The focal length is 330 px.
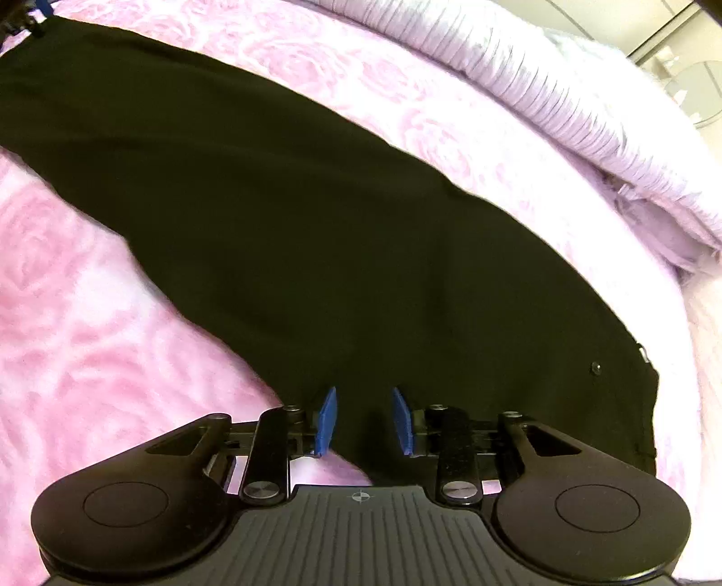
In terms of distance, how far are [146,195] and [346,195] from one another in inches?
5.45

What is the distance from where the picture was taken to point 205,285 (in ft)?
0.59

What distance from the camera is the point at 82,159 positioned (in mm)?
171

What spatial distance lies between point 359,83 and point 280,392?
1.078 ft

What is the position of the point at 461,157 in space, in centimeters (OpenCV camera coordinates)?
(12.5, -16.9, 33.2)

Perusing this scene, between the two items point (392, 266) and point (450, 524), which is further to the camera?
point (392, 266)

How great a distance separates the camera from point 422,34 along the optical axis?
0.37 meters

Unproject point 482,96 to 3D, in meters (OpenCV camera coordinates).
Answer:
(0.207, -0.329, 0.415)

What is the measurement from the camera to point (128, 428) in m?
0.14

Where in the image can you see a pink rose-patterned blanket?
[81, 360]

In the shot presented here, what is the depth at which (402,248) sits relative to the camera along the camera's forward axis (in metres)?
0.23

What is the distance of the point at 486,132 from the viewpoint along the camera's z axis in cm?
37.4

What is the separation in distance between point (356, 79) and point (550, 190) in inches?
11.72

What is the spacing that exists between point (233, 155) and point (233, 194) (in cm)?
3.5

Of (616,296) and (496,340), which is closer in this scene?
(496,340)

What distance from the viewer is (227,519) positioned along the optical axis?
0.157 ft

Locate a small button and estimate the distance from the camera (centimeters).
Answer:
[595,367], 27.6 centimeters

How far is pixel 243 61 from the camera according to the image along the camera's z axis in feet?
0.86

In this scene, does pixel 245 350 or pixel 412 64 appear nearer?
pixel 245 350
